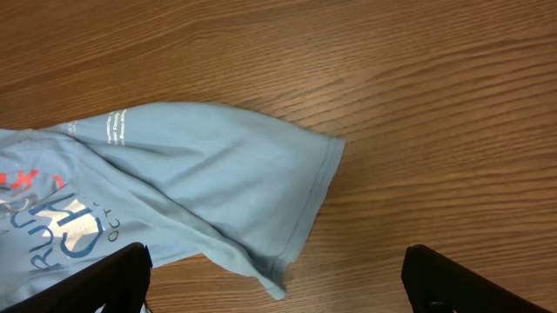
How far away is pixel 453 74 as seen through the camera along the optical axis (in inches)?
11.15

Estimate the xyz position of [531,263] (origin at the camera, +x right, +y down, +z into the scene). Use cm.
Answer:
(25.3, 10.8, 27.8)

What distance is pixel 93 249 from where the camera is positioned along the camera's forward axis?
349mm

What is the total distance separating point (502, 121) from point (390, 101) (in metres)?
0.109

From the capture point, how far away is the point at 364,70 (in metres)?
0.296

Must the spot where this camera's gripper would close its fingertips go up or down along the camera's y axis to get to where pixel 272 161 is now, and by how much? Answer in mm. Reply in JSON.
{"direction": "up", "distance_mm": 28}

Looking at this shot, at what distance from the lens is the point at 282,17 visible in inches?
12.07

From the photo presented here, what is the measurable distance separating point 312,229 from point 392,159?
4.47 inches

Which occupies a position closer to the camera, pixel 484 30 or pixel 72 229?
pixel 484 30

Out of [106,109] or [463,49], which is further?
[106,109]

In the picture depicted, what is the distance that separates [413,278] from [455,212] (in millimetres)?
243

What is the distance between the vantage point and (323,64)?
0.990ft

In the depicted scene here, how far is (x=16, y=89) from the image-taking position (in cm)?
35.8

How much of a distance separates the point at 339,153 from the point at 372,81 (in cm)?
8.3

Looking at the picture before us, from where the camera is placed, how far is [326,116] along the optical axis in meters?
0.303

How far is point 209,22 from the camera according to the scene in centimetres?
31.9

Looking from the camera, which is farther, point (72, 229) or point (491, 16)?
point (72, 229)

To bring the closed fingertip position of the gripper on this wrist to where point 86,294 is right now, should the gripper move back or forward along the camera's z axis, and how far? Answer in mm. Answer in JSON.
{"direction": "back", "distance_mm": 30}

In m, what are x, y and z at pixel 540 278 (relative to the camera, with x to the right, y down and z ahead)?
(0.261, 0.122, 0.277)

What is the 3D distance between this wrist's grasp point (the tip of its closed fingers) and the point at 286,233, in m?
0.224

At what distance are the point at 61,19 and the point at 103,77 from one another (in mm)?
93

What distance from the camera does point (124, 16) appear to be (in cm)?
33.4

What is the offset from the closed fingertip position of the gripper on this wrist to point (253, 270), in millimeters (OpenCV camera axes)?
(-25, 94, 220)

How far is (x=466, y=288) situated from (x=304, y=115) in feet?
0.831

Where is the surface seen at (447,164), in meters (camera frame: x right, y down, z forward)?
(0.175, 0.010, 0.286)
